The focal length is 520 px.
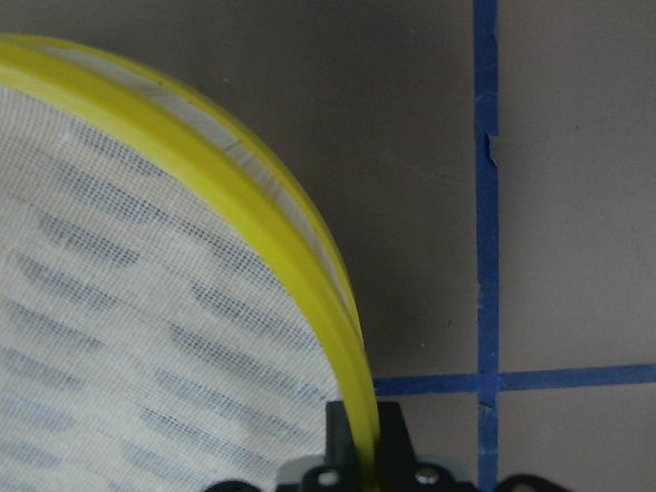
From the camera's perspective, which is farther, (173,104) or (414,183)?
(414,183)

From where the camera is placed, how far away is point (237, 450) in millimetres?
175

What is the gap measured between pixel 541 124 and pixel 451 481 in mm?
167

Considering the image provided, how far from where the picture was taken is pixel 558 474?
0.265 meters

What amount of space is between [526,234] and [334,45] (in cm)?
11.9

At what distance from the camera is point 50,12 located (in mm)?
220

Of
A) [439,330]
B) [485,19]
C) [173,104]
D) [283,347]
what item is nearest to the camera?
[173,104]

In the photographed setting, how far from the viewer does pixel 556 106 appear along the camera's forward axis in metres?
0.223

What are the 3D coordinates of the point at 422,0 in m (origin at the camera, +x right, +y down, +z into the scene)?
(0.039, -0.101, 0.215)

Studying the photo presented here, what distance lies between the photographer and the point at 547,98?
22.3 centimetres

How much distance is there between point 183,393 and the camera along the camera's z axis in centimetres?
16.9

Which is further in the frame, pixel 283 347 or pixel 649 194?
pixel 649 194

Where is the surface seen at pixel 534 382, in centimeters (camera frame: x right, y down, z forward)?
(10.0, 6.6, 25.2)

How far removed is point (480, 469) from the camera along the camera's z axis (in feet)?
0.860

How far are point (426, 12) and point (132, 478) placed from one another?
211mm

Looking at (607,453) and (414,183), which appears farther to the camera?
(607,453)

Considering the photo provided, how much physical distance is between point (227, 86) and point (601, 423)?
241mm

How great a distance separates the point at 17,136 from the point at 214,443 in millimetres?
112

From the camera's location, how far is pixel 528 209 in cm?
23.3

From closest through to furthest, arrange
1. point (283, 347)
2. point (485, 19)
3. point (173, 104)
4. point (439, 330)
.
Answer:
point (173, 104) < point (283, 347) < point (485, 19) < point (439, 330)

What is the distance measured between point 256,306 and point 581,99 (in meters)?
0.166

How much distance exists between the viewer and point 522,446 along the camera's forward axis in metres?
0.260

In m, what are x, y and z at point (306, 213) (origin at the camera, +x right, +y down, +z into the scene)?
(-0.006, -0.009, 0.141)
